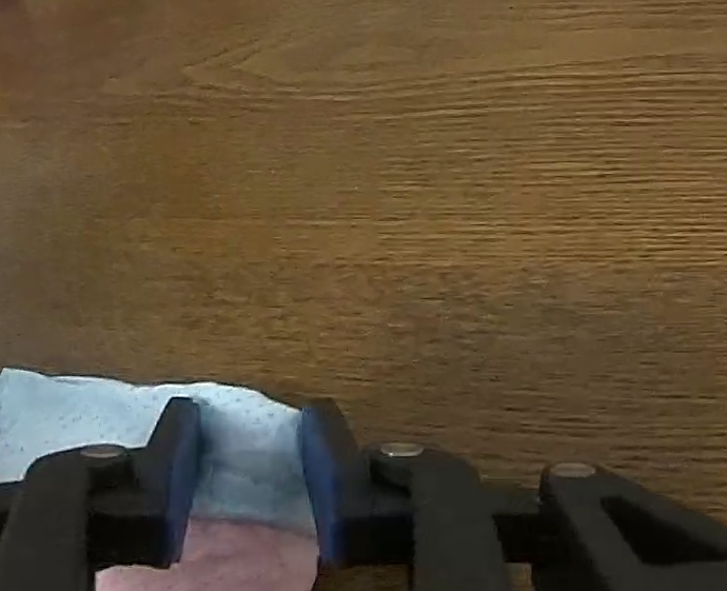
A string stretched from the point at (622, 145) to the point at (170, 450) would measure 18.1 centimetres.
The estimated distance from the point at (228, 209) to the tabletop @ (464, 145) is 8.2 centimetres.
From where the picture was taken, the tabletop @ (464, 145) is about 25.2 centimetres away.
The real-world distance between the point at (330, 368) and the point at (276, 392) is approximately 1.6 centimetres.
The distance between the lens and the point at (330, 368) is 21.4 centimetres.
